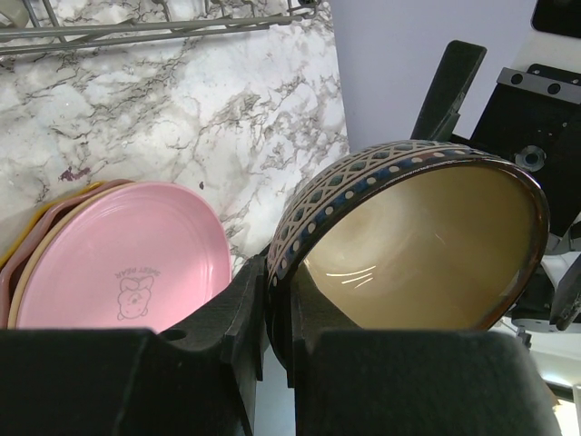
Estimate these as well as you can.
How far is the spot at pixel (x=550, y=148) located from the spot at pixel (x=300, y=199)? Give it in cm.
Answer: About 16.9 centimetres
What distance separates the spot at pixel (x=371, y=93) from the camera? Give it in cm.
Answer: About 75.6 centimetres
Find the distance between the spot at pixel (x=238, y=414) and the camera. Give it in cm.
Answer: About 6.7 centimetres
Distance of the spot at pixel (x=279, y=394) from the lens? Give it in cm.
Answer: About 57.7 centimetres
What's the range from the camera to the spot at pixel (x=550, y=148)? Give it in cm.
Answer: About 20.2 centimetres
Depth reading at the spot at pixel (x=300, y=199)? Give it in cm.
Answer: About 12.3 centimetres
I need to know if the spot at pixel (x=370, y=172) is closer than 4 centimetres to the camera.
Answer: No
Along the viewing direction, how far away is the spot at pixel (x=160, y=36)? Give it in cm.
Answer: About 33.8 centimetres
